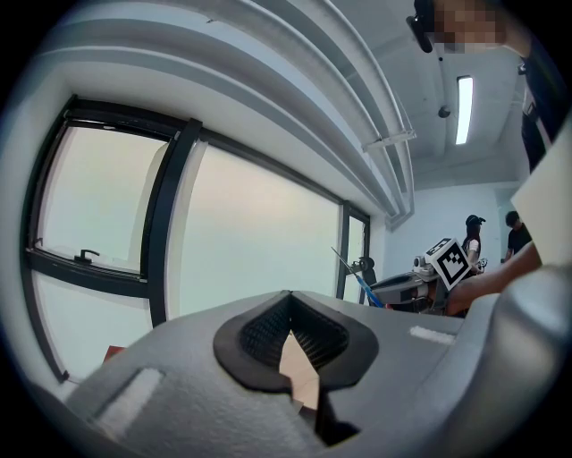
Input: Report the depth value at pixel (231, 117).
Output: roughly 55.2 cm
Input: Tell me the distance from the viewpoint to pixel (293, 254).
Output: roughly 110.1 cm
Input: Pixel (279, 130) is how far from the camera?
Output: roughly 63.4 cm
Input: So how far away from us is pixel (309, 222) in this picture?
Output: roughly 125.0 cm
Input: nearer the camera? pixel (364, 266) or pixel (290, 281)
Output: pixel (290, 281)
